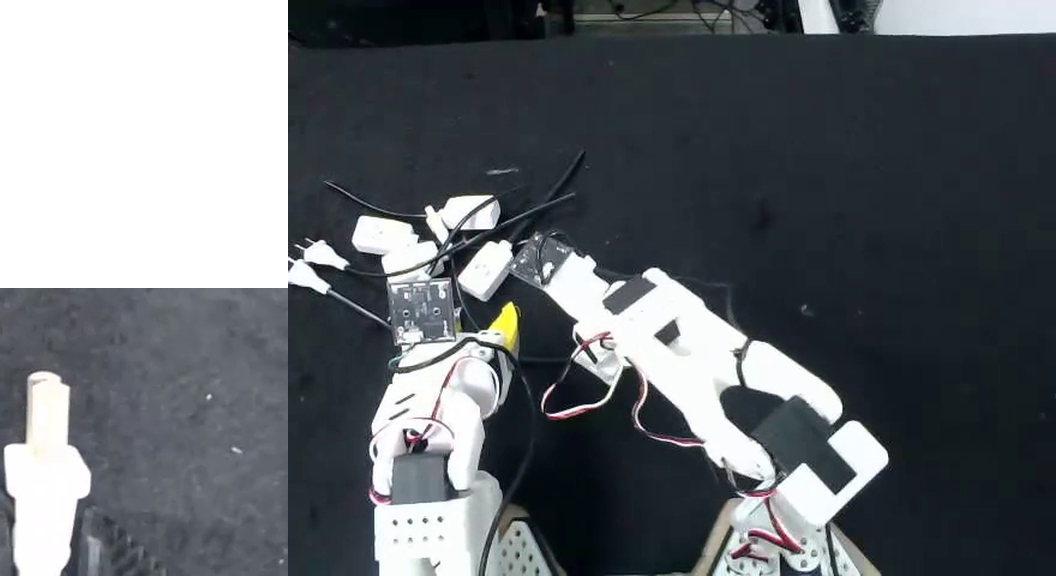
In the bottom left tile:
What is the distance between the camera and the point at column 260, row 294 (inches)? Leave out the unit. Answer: 4.5
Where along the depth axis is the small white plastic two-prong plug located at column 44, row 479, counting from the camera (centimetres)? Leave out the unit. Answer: 10.6
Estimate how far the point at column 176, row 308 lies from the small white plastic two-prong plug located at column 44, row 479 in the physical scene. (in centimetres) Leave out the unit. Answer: 4.2
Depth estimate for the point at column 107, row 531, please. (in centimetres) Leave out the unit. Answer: 11.6
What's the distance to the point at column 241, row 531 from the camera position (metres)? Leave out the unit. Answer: 0.128
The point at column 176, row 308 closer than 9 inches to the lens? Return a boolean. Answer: True
